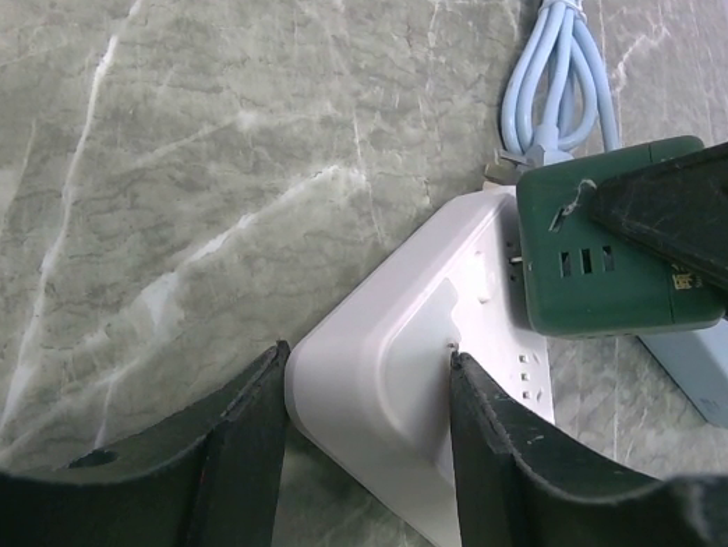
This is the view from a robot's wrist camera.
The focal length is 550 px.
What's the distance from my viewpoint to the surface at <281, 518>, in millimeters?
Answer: 158 mm.
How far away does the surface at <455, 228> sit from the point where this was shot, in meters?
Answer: 0.19 m.
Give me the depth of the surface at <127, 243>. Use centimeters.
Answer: 15 cm.
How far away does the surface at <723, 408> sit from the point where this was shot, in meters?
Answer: 0.35 m.
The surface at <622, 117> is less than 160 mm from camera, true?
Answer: No.
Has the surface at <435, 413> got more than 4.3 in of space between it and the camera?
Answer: Yes.
